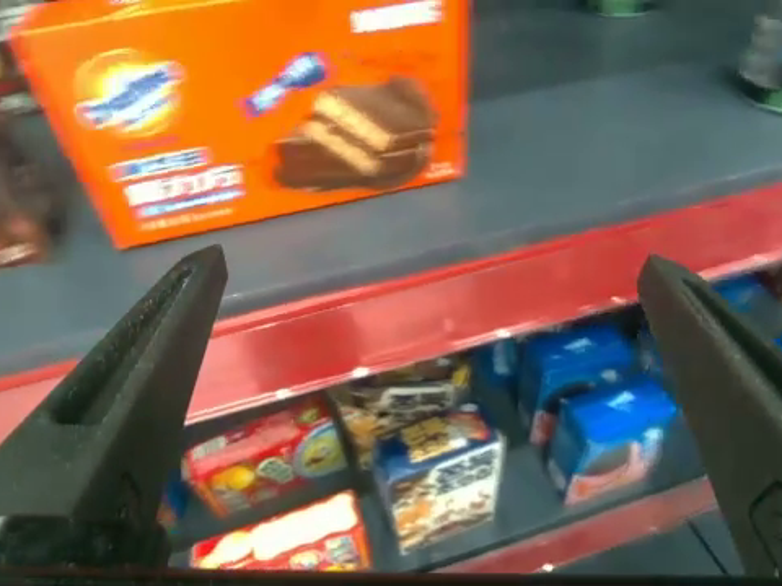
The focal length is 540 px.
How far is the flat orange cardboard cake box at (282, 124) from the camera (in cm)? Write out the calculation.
Actual size ≈ 18.3 cm
Opposite edges: (51, 124), (465, 124)
Apparent size = 465 - 51 = 414 px
Depth = focal length * actual size / apparent size = 540 * 18.3 / 414 = 23.9 cm
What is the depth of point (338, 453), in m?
0.609
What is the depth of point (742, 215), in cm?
27.1
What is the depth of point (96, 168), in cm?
23.1
